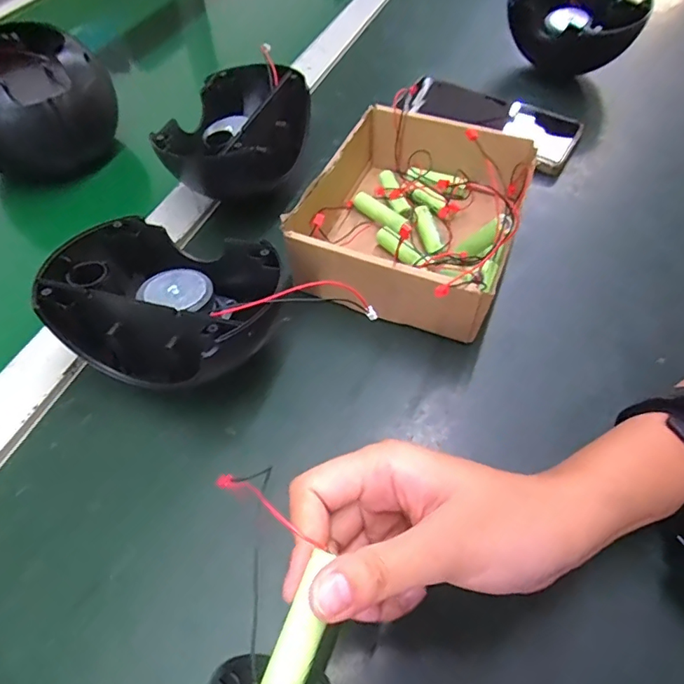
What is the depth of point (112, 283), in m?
0.277
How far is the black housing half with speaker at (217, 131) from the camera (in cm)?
41.1
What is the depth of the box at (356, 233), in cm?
37.2
